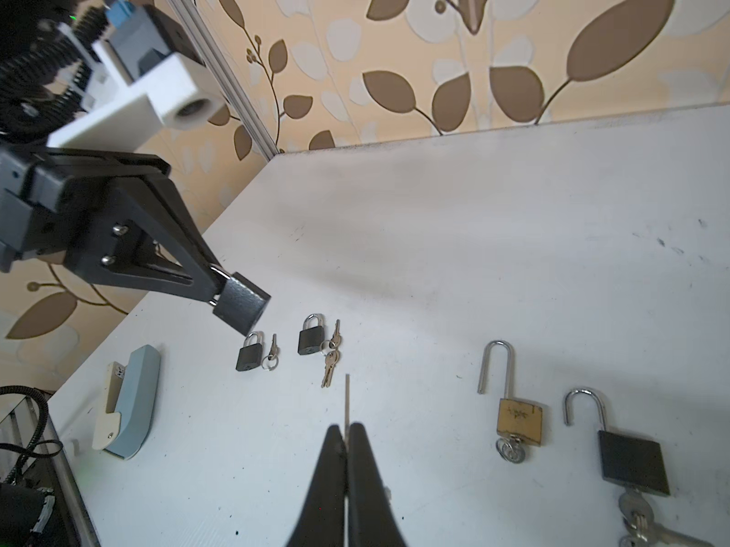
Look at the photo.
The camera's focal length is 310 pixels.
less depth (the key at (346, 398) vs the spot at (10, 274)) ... the key at (346, 398)
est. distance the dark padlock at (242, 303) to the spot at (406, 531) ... 205 millimeters
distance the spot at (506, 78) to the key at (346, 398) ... 502 millimeters
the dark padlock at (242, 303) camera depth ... 192 millimeters
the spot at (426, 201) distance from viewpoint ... 473 millimeters
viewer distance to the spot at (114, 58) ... 145 millimeters
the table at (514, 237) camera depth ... 373 millimeters
